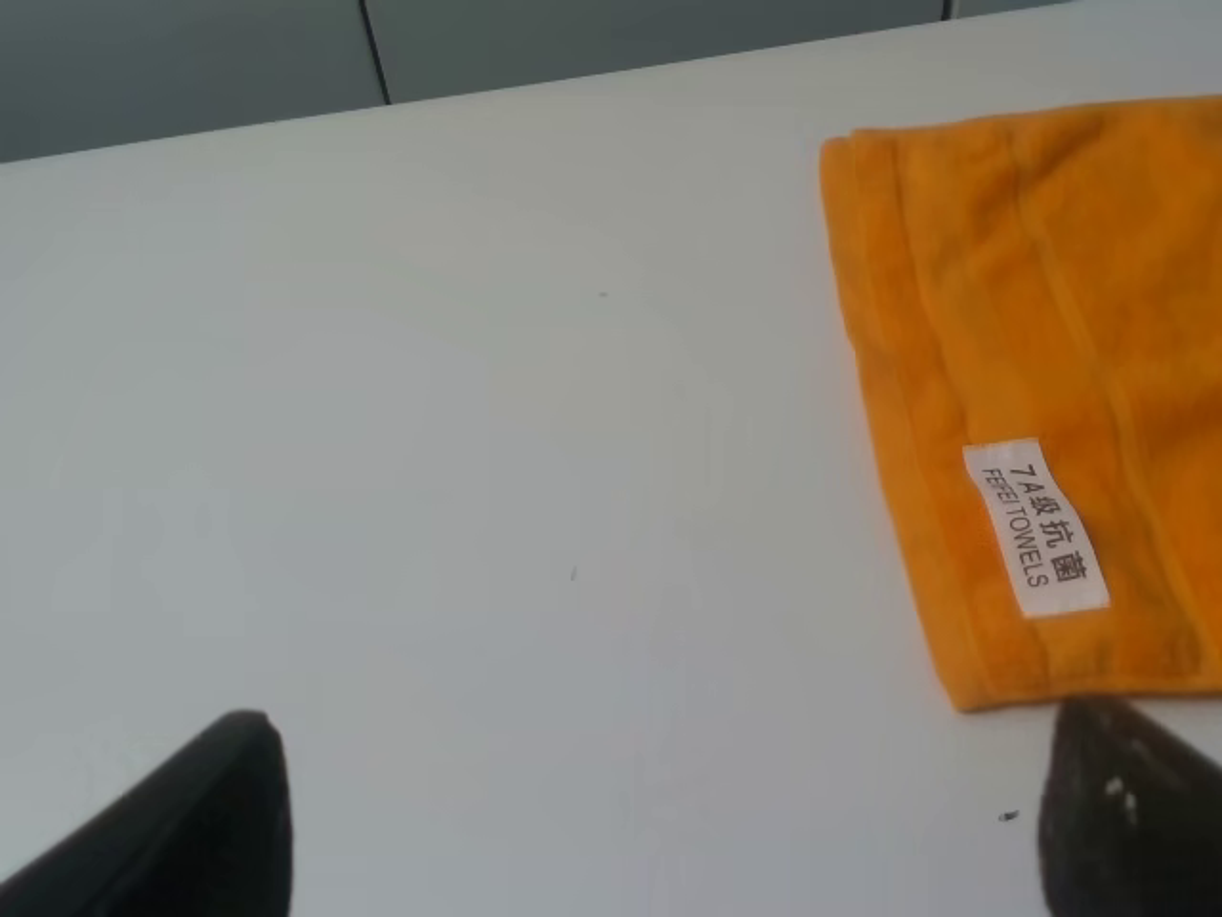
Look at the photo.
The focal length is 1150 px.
Q1. Determine whether the white label or the towel is closer to the camera.
A1. The white label

Q2. Grasp planning: width of the white label? Use meters. Round it.
A2. 0.03 m

Q3. How far apart are the towel @ (1028, 258) and the white label @ (1054, 572) in real space, point to point? Use meters. Round it.
A3. 0.17 m

